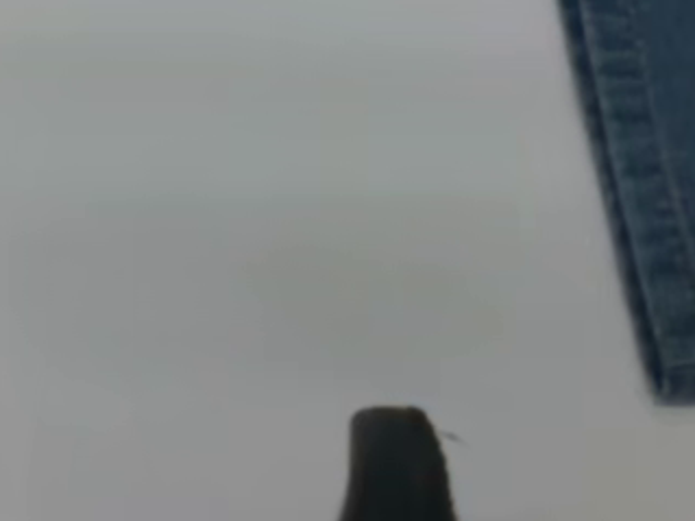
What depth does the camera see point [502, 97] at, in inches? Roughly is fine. 18 in
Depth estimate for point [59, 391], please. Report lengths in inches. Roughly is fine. 16 in
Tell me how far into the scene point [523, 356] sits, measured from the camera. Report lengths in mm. 411 mm
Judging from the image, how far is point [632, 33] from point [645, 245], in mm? 81 mm
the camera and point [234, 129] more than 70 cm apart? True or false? false
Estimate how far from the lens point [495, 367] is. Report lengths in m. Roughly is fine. 0.41 m
